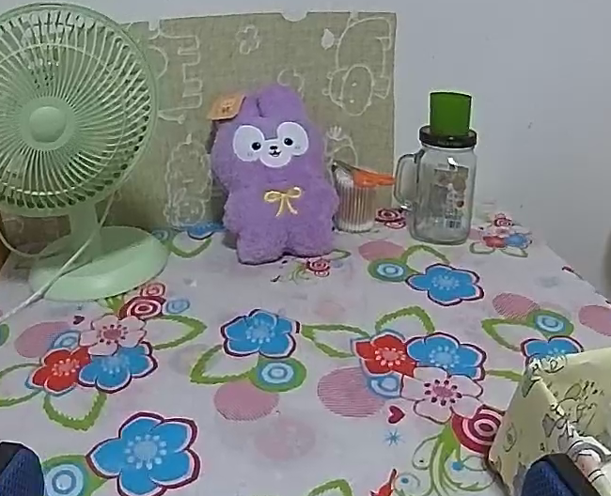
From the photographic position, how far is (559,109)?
0.853 m

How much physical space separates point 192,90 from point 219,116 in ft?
0.203

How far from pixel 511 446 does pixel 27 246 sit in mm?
682

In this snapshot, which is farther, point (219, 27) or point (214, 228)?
point (214, 228)

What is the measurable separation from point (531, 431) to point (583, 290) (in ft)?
1.170

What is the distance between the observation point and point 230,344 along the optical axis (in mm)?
541

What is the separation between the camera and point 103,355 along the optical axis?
0.522 m

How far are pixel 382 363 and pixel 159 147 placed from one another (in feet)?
1.438

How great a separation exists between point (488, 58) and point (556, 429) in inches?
25.46

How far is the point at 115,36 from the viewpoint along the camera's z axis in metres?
0.502

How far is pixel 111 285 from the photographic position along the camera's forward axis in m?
0.631

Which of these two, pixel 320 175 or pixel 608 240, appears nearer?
pixel 320 175

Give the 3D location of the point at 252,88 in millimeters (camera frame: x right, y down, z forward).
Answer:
(-70, -214, 755)

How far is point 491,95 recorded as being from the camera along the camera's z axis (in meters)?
0.823

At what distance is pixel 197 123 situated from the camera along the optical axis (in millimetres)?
759

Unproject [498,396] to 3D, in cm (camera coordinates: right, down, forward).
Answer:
(16.4, 12.4, 45.8)

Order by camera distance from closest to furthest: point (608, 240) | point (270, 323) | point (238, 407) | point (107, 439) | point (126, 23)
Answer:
point (107, 439)
point (238, 407)
point (270, 323)
point (126, 23)
point (608, 240)

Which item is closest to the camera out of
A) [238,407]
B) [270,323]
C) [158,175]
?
[238,407]

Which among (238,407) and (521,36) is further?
(521,36)

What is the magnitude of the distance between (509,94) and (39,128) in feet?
2.171

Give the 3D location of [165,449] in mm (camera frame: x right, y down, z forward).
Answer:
(-104, 151, 408)

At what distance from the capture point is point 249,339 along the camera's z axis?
0.547 m

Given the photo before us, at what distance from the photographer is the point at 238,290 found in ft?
2.086
